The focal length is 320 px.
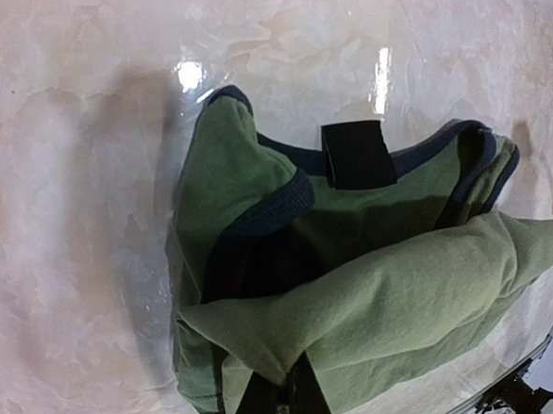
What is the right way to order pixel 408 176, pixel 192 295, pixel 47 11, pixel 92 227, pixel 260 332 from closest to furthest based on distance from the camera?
pixel 260 332 < pixel 47 11 < pixel 92 227 < pixel 192 295 < pixel 408 176

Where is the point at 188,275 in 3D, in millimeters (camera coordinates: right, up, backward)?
(-50, -39, -174)

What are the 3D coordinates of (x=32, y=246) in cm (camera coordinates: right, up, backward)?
(-13.5, -2.3, -14.3)

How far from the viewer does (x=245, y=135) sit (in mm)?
134

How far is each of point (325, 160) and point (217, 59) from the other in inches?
3.21

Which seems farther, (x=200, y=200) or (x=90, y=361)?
(x=90, y=361)

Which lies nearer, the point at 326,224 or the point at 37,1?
the point at 37,1

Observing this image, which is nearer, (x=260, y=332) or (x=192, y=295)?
(x=260, y=332)

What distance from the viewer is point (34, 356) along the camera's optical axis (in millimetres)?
161

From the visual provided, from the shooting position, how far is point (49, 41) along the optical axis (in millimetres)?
114

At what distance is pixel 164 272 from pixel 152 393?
0.11m

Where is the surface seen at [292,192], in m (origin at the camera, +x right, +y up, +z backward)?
(0.007, 0.006, -0.135)

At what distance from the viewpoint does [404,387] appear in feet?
1.04

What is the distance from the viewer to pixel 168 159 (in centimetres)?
15.5

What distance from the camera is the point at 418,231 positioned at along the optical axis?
221 mm

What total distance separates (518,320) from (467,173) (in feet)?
1.20

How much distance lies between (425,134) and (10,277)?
0.28 meters

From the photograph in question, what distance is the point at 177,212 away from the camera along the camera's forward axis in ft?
0.53

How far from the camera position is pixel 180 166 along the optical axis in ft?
0.52

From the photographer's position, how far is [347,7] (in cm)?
15.6

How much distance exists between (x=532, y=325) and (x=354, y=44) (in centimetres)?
61.3

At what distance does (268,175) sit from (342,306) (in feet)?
0.21

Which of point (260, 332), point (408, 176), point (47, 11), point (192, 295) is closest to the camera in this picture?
point (260, 332)
